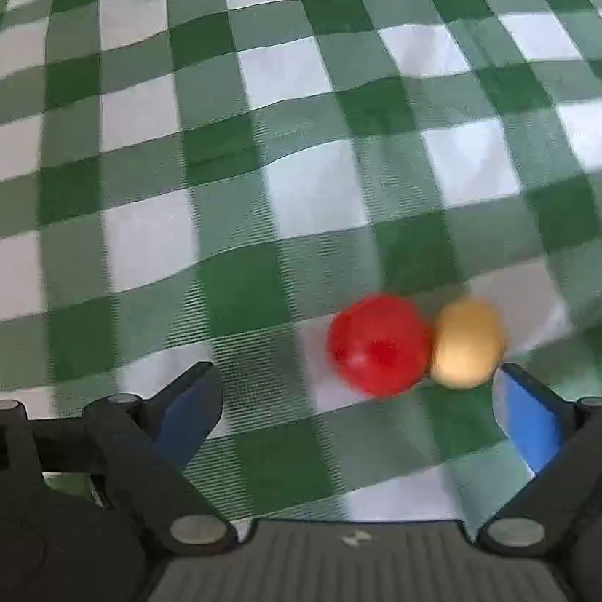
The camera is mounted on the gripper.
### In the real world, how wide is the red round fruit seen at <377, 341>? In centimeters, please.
2.8

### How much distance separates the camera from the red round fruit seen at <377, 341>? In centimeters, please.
14.9

